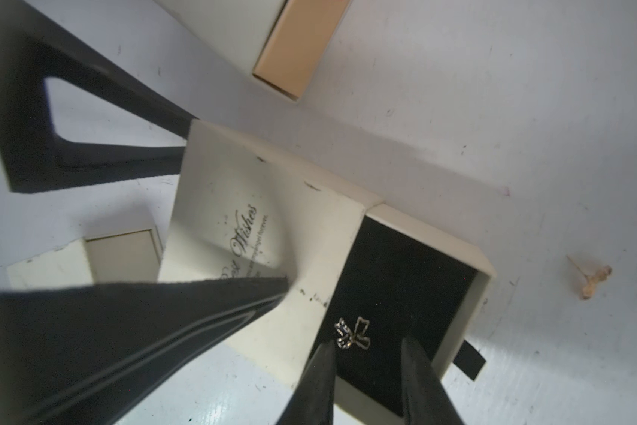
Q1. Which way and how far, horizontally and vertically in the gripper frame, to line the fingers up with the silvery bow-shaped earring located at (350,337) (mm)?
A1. Move the gripper 2mm to the left and 23mm down.

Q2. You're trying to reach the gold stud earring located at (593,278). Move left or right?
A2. Hmm, right.

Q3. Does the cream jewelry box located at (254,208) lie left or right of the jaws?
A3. Left, no doubt.

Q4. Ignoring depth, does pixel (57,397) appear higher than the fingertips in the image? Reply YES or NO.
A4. NO.

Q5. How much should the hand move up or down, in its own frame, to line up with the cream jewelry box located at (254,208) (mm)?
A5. The gripper's vertical error to the cream jewelry box located at (254,208), expressed in its own frame, is 42mm up.

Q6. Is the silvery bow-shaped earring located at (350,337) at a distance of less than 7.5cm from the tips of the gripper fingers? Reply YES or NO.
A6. YES

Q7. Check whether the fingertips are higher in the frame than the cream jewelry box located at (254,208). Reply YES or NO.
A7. NO.

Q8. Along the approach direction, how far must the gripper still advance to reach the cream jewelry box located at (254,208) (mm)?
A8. Close to 27mm.

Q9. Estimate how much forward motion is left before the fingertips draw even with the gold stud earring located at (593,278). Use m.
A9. 0.016m.

